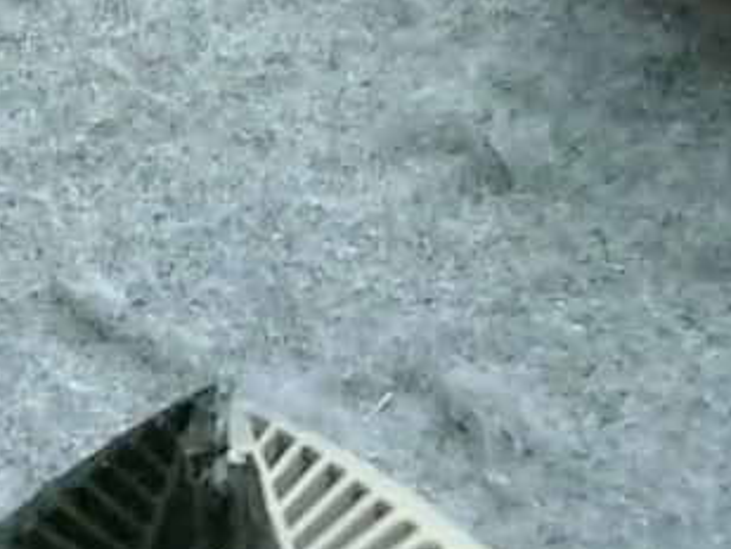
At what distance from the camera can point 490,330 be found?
0.152 m

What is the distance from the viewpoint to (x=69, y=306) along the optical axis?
159 mm

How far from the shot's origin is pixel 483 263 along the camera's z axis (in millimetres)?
154

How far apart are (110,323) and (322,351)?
33mm

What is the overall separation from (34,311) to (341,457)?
66mm

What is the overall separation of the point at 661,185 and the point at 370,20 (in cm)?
4.9

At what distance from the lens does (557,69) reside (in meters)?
0.157

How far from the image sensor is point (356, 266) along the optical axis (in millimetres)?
155

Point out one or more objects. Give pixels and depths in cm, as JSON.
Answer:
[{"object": "grey carpet", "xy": [3, 48], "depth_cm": 16.7}]

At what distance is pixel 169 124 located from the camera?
16.2 cm

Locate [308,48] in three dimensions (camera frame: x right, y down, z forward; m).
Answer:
(-0.009, -0.034, 0.162)

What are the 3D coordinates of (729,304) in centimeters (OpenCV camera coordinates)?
(4.9, 0.4, 15.0)

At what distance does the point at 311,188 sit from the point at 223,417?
45 mm

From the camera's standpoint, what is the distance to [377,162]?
15.8 cm

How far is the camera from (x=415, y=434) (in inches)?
5.94
